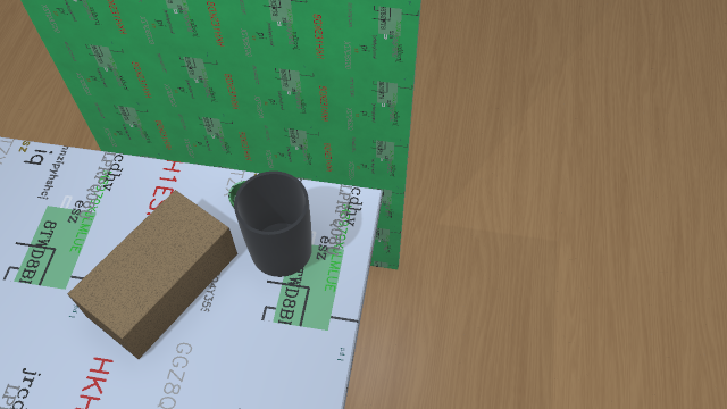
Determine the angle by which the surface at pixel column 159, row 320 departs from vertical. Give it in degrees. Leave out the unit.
0
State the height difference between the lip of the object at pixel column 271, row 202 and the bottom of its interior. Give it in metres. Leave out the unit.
0.117
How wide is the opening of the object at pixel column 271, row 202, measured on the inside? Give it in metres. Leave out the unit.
0.080
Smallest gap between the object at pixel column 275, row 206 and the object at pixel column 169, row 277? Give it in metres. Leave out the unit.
0.014
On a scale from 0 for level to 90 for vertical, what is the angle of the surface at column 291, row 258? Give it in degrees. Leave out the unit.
88
